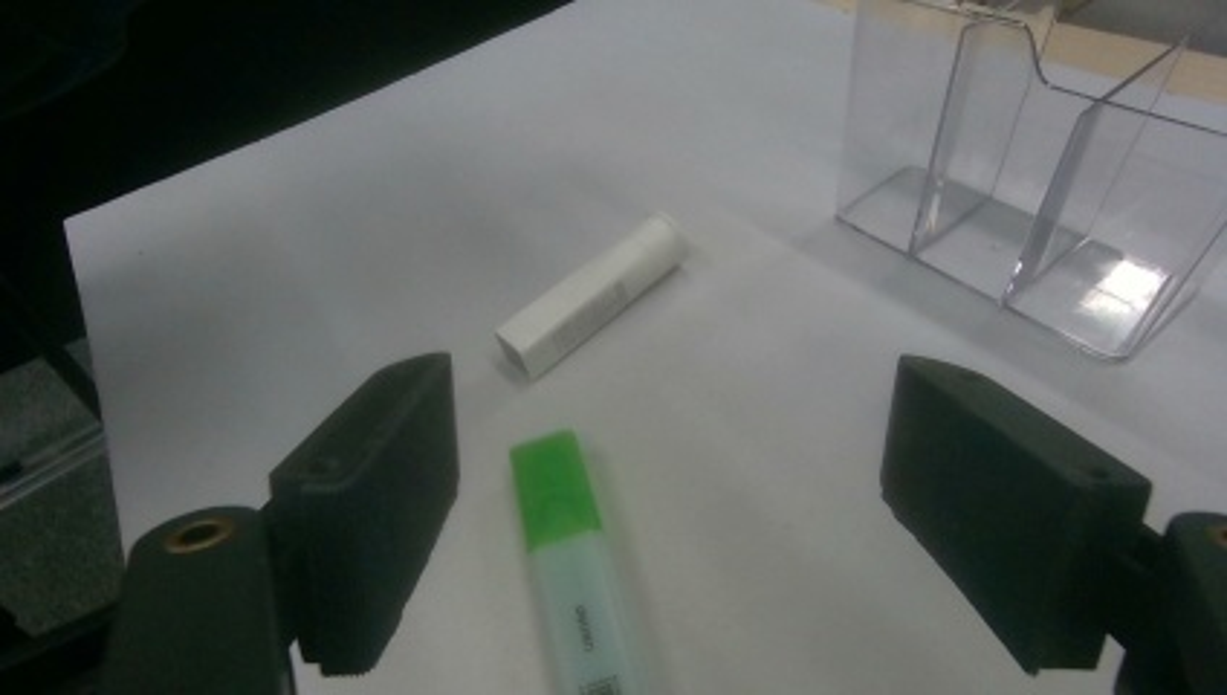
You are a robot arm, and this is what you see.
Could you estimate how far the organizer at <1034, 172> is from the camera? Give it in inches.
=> ~7.9 inches
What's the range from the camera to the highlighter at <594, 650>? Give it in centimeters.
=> ~16.7 centimeters
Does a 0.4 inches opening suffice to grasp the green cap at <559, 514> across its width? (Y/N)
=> N
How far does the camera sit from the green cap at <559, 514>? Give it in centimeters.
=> ~19.6 centimeters
